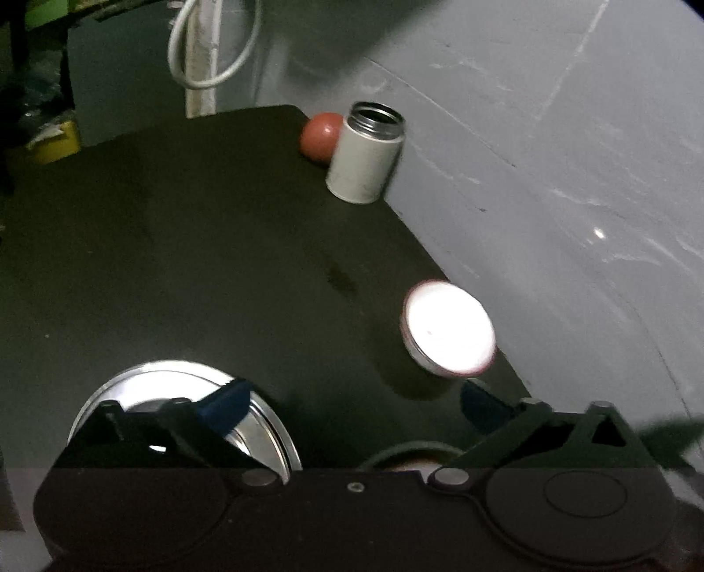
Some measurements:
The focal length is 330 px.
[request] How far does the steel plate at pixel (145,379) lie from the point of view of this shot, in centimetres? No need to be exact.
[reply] Roughly 20 centimetres from the viewpoint.
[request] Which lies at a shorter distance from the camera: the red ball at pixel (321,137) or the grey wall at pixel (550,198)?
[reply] The grey wall is nearer the lens.
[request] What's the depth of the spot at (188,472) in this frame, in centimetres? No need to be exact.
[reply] The camera is 6 centimetres from the spot at (188,472).
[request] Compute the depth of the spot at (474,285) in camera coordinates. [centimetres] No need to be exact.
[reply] I'd estimate 35 centimetres.
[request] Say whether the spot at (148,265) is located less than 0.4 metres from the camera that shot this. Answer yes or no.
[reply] yes
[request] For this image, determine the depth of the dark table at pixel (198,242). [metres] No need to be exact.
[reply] About 0.31 metres from the camera.
